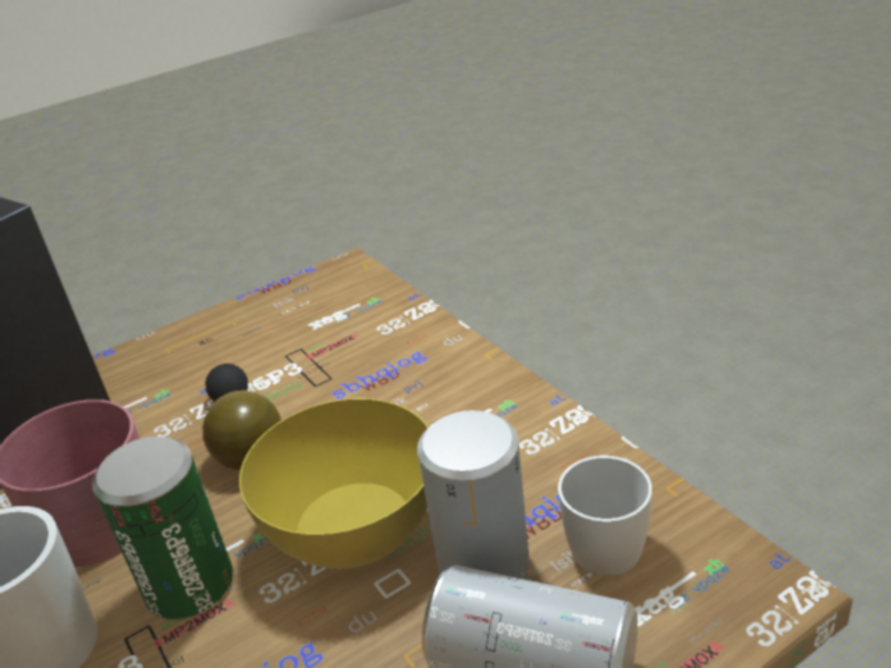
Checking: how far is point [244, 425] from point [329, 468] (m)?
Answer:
0.08
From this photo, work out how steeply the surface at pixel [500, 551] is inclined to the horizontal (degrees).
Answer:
90
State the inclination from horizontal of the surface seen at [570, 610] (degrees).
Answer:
3
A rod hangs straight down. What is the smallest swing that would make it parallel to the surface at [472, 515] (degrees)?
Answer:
0
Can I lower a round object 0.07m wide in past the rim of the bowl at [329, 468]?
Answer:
Yes
